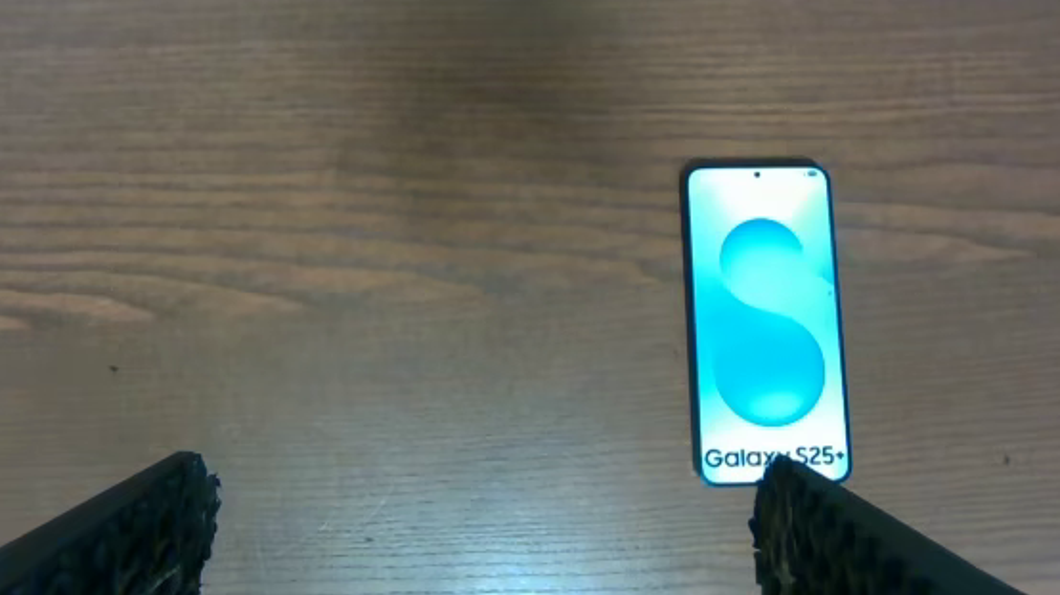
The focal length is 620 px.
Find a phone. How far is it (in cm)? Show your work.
Position in the image: (764, 316)
Opposite edges: (688, 327), (841, 315)
Apparent size = √((841 − 688)² + (327 − 315)²) = 153 px
Physical size ≈ 7.6 cm
Depth = focal length × physical size / apparent size = 620 × 7.6 / 153 = 30.8 cm
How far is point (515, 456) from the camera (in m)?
0.300
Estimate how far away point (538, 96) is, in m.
0.322
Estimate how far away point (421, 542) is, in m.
0.294
